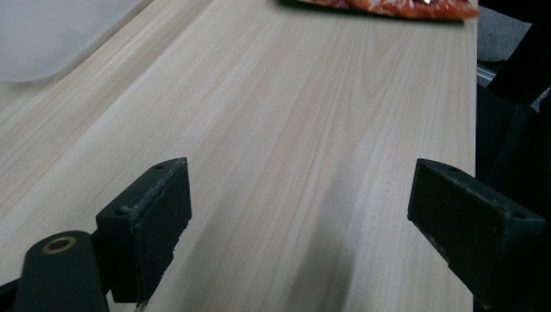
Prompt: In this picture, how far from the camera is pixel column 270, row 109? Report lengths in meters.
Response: 0.154 m

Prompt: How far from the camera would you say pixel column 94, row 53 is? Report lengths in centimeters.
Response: 15.3 cm

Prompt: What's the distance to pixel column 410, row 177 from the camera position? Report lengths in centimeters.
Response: 14.7 cm

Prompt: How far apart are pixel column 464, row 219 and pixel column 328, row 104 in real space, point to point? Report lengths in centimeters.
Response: 10.2 cm

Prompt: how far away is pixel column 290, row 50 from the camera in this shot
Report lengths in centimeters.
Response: 17.9 cm

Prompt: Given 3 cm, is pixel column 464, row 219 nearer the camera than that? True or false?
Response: false

